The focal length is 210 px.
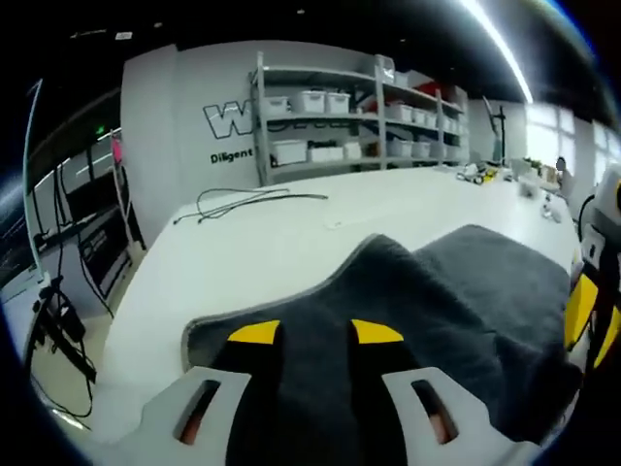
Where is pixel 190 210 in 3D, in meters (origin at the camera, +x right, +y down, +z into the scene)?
(-0.504, -0.091, 0.731)

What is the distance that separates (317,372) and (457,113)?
17.155 feet

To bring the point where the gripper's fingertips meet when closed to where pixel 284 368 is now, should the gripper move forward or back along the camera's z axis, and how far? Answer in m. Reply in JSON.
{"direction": "forward", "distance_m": 0.037}

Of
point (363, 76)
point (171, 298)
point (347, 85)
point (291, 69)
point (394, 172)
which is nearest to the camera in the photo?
point (171, 298)

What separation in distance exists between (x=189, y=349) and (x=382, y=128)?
2.821m

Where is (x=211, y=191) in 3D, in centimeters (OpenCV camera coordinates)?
(-131.4, -51.9, 236.0)

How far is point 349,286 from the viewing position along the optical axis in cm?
25.2

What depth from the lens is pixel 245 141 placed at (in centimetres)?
234.8

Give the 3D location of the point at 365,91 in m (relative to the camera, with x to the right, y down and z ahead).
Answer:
(0.817, -2.241, 2.652)

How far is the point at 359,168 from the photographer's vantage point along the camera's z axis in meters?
3.003

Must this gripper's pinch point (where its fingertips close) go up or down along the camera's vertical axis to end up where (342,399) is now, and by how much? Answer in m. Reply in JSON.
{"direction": "down", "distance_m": 0.088}

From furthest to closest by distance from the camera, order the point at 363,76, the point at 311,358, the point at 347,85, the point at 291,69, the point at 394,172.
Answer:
the point at 347,85
the point at 363,76
the point at 291,69
the point at 394,172
the point at 311,358

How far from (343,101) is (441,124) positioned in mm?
2126

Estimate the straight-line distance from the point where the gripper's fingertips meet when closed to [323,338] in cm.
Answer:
9.2

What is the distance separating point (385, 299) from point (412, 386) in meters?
0.180

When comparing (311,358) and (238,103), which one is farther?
(238,103)

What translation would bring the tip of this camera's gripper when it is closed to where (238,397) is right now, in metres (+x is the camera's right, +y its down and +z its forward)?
(-0.024, 0.008, -0.072)

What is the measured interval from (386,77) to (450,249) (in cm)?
299.5

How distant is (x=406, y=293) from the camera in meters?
0.219

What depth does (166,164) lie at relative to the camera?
1.905 metres

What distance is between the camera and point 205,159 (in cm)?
220.3

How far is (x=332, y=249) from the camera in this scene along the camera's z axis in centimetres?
36.9

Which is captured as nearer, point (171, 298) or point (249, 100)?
point (171, 298)

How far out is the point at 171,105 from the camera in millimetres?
1671

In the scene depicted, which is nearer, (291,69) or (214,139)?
(291,69)

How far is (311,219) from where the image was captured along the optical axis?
516mm

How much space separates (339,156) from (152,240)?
2.750 meters
